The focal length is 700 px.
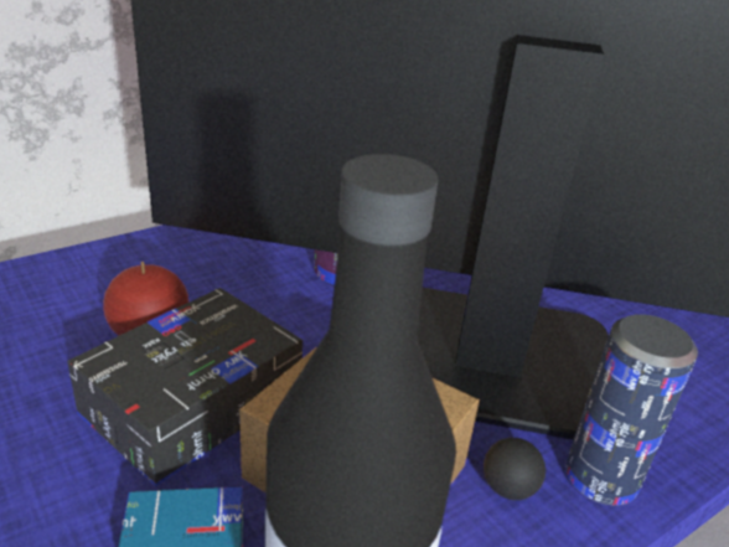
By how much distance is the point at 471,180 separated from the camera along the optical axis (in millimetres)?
539

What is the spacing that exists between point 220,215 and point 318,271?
0.143 m

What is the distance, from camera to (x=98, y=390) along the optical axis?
485mm

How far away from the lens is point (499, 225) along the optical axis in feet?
1.723

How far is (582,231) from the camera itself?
0.544m

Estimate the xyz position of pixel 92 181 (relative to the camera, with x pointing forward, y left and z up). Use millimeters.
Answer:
(873, 338, 114)

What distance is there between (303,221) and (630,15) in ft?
0.936

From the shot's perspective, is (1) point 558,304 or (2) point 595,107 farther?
(1) point 558,304

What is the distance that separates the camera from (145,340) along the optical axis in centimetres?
52.9

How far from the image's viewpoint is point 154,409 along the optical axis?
469 mm

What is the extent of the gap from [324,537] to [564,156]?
32.9 cm

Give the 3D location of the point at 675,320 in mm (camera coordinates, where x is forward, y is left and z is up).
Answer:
(703, -309, -47)

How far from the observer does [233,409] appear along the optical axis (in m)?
0.514

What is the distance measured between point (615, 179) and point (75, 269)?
508 millimetres

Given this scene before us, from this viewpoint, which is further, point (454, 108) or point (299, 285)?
point (299, 285)

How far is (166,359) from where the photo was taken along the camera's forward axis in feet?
1.684
